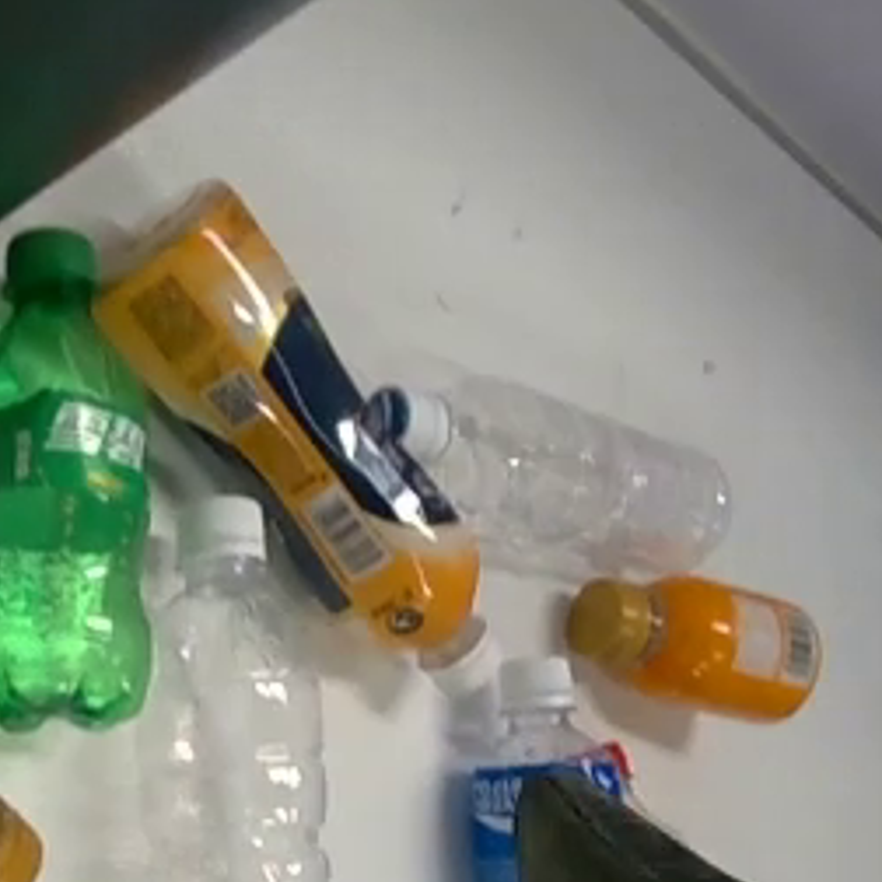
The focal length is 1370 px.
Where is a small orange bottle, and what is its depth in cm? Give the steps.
Position in the image: (712, 645)
Opposite edges: (573, 613), (818, 671)
Size in the image = sqrt((818 - 573)^2 + (671 - 613)^2) = 252 px
Actual size ≈ 12.3 cm
Depth = focal length * actual size / size in the image = 1370 * 12.3 / 252 = 66.9 cm
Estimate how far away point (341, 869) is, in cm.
53.8
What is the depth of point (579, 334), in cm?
68.6
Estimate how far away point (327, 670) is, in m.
0.546
